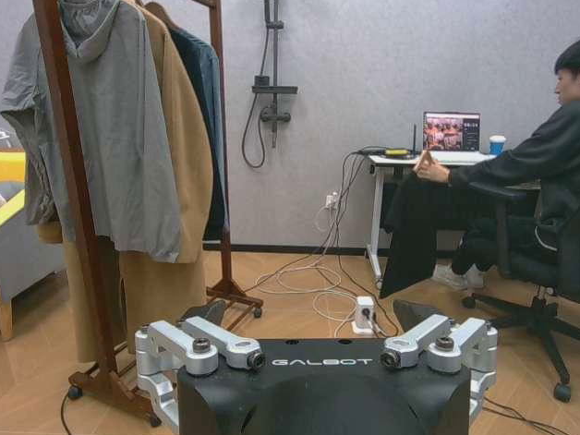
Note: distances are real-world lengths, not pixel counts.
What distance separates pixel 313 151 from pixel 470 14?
3.903 ft

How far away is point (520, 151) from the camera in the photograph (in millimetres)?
1321

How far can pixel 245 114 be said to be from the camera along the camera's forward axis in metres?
2.298

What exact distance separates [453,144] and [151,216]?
180.7cm

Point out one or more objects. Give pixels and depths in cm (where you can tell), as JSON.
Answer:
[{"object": "desk", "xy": [397, 161], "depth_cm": 189.3}, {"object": "black cloth", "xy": [415, 233]}]

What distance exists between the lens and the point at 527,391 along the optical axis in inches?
51.86

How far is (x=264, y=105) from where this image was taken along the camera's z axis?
2274mm

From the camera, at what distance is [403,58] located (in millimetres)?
2167

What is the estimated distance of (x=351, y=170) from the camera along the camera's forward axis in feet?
7.747

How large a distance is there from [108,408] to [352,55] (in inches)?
83.48

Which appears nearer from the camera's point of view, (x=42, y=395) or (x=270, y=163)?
(x=42, y=395)

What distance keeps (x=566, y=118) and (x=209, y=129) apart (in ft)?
3.944

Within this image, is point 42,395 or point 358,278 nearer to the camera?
point 42,395

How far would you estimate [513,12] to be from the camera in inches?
81.54

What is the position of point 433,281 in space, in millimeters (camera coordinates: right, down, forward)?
(858, 381, 2149)

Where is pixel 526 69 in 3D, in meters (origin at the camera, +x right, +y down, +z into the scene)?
(1.411, -0.880, 2.148)

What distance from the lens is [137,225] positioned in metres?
0.976
